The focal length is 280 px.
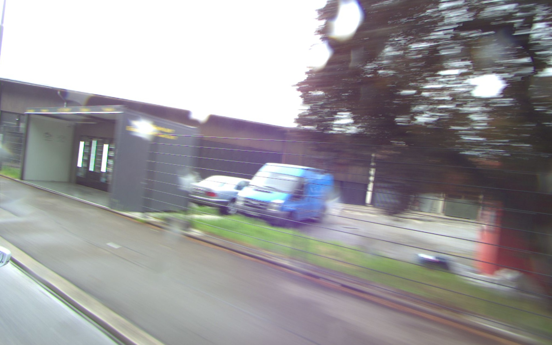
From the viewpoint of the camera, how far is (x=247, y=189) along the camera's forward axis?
10.1 m

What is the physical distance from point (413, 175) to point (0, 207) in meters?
8.64

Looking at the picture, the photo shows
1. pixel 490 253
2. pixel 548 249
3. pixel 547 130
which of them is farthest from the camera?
pixel 490 253

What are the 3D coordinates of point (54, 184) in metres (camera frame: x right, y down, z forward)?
(-8.58, 0.15, 10.94)

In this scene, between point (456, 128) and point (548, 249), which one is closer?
point (548, 249)

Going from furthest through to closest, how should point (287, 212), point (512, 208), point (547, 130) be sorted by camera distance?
point (287, 212) → point (512, 208) → point (547, 130)

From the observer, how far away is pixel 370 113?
405 cm

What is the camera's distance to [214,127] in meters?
24.7

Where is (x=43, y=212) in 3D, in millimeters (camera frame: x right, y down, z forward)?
(-5166, 697, 6269)

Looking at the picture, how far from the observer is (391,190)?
5173 mm

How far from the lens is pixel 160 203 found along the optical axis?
8188 mm

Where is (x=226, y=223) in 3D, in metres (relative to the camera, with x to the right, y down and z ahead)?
(-1.34, 1.10, 7.56)

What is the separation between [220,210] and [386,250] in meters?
6.77

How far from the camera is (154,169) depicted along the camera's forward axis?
7688mm

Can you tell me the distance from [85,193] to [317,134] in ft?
25.2

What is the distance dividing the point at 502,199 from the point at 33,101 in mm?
28967

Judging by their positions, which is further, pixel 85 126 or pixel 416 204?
pixel 85 126

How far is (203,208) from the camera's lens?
986 cm

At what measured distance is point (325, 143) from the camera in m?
6.94

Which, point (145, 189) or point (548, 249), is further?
point (145, 189)

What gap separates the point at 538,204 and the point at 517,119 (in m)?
1.84

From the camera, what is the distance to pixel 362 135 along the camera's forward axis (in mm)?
4893

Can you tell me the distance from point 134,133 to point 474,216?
113 feet
